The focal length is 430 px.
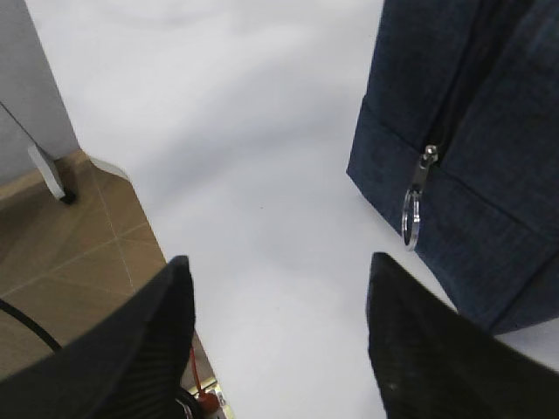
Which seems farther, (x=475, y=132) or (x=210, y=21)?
(x=210, y=21)

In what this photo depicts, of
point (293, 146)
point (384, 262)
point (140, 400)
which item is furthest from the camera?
point (293, 146)

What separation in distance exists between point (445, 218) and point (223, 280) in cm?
14.2

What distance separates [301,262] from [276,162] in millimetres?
92

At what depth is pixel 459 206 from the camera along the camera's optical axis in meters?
0.184

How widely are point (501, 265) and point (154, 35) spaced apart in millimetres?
441

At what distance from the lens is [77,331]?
1132 mm

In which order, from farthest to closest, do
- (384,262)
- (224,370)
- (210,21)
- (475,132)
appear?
(210,21), (224,370), (475,132), (384,262)

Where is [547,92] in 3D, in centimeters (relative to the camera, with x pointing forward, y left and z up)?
(12.6, -7.8, 2.9)

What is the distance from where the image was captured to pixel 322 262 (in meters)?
0.270

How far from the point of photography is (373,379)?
8.76 inches

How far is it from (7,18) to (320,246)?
3.778 ft

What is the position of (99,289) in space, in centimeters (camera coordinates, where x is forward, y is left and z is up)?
(120.0, 50.7, -26.7)

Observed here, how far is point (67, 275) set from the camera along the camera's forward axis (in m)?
1.241

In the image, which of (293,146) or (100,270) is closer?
(293,146)

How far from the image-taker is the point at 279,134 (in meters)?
0.351

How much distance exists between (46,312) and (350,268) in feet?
3.840

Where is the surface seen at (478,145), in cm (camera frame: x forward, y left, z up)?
(15.8, -7.2, 1.8)

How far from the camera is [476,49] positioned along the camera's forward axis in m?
0.140

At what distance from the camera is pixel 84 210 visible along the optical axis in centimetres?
138.7

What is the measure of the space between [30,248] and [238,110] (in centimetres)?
121.2

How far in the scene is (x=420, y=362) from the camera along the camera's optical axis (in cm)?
8.0

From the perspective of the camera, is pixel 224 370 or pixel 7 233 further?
pixel 7 233
